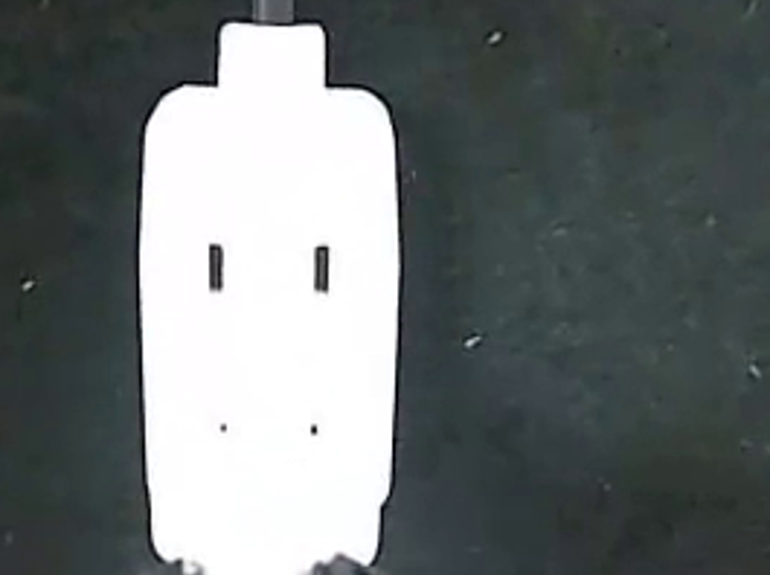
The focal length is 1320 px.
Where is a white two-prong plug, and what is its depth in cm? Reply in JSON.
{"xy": [271, 166], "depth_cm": 14.6}
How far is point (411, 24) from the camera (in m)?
0.154
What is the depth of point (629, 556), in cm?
17.9
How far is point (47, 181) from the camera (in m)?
0.161
